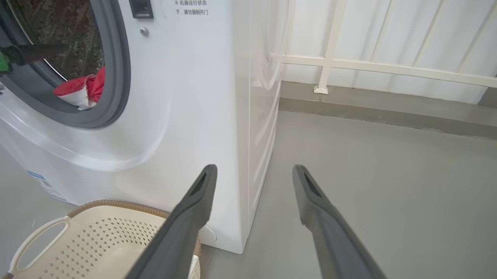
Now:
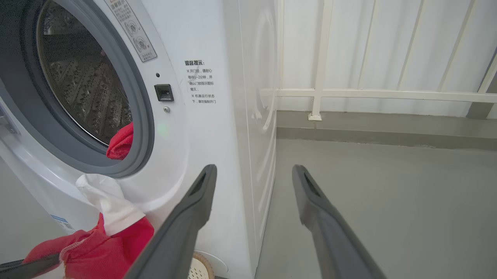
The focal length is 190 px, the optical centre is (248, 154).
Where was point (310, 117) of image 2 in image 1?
[315, 89]
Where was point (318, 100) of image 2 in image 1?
[327, 71]
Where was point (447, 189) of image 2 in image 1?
[450, 175]
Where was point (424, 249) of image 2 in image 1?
[422, 233]
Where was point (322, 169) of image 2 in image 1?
[323, 145]
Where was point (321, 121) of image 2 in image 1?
[327, 95]
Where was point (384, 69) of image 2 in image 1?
[402, 43]
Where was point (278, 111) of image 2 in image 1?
[282, 81]
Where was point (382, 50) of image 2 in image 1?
[403, 20]
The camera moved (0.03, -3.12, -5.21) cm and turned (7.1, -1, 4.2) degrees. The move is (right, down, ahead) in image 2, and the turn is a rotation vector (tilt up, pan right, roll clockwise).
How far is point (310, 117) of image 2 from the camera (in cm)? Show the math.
Match in image 1: (315, 89)
Lens distortion: small
Without the rotation = (315, 89) rotated by (-7.1, 1, -4.2) degrees = (312, 109)
Shift in y = 109 - 117 = -8 px, too small to triangulate
Depth by eye ≈ 110.9 cm
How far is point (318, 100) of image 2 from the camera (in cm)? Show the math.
Match in image 1: (327, 71)
Lens distortion: small
Without the rotation = (327, 71) rotated by (-7.1, 1, -4.2) degrees = (322, 92)
Shift in y = 92 - 100 = -8 px, too small to triangulate
Depth by eye ≈ 106.1 cm
